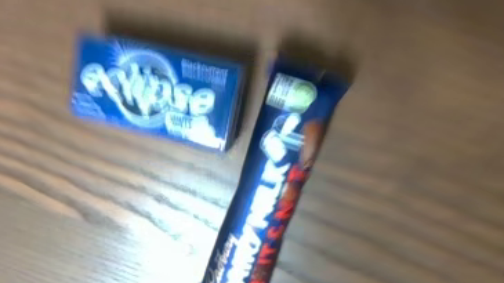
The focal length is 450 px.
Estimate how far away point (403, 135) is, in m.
0.206
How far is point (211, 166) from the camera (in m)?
0.226
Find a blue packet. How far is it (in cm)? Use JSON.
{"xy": [307, 90], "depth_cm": 19.1}
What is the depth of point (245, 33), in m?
0.209
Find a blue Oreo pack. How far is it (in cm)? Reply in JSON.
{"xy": [165, 91], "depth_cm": 19.6}
